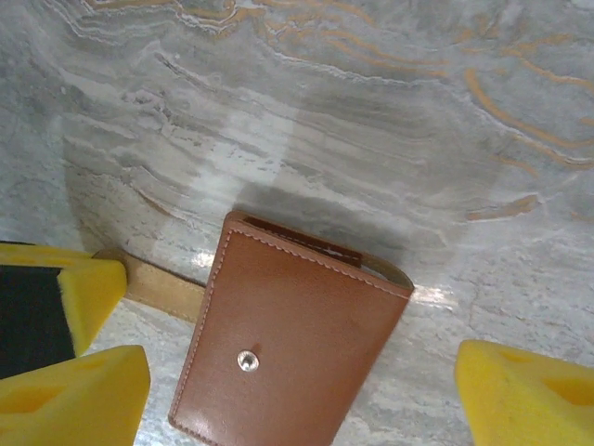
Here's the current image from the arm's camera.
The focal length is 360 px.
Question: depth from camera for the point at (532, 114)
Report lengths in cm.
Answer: Roughly 11.8 cm

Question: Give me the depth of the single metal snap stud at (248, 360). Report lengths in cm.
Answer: Roughly 14.2 cm

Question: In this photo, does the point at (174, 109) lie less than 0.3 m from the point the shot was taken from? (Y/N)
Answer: Y

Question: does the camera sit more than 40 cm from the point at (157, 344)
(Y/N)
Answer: N

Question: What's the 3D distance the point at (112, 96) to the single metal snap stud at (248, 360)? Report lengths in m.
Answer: Roughly 0.118 m

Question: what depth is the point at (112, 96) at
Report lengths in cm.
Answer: Roughly 14.4 cm

